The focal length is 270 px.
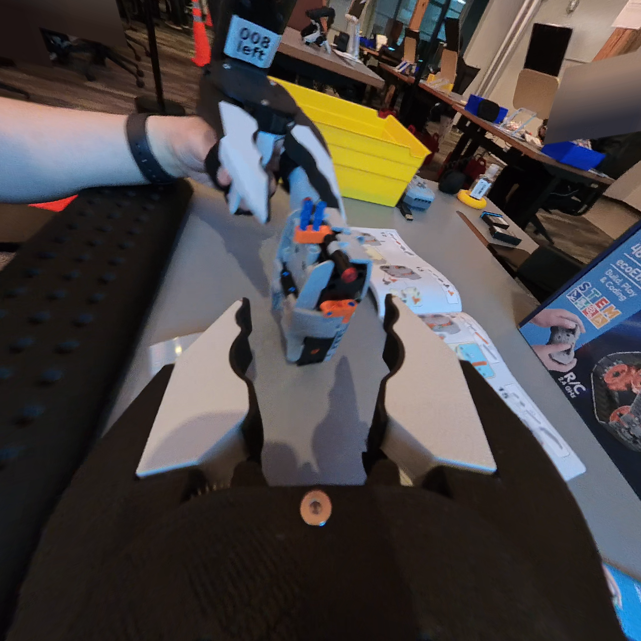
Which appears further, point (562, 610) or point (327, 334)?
point (327, 334)

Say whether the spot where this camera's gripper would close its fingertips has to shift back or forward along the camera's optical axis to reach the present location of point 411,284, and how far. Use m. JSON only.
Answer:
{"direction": "forward", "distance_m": 0.168}

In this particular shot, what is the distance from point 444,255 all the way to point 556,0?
24.732ft

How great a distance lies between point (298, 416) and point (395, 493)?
155 mm

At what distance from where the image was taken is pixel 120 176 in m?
0.28

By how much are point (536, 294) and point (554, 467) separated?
0.48 metres

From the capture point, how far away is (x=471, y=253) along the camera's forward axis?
0.47m

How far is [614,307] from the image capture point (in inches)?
10.08

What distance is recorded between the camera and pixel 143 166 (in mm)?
271

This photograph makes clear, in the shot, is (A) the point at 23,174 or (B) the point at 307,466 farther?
(A) the point at 23,174

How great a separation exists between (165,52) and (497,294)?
543.1 cm

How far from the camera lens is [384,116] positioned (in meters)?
3.58

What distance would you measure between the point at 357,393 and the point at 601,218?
5999mm

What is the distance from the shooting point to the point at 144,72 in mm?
2892

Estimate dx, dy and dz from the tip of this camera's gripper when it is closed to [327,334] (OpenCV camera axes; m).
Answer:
(0.007, 0.023, 0.038)

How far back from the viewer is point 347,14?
5.146ft

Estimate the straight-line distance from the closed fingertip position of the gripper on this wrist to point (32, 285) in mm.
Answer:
205

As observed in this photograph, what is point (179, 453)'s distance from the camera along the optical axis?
6.3cm

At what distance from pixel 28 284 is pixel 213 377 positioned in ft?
0.68

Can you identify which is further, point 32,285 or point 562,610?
point 32,285

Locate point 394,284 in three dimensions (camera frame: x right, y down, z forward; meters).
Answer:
(0.086, -0.041, 0.312)

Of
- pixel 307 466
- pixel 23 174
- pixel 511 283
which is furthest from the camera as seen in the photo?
pixel 511 283

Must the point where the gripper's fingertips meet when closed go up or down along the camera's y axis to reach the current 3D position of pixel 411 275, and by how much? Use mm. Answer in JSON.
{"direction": "up", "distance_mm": 44}

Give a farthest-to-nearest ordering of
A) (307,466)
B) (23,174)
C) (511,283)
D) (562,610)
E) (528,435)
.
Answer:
(511,283) > (23,174) > (307,466) > (528,435) > (562,610)

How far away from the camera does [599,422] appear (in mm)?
261

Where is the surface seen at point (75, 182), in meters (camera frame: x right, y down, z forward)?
(-0.247, -0.139, 0.271)

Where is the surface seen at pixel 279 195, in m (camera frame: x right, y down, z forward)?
(-0.064, -0.196, 0.422)
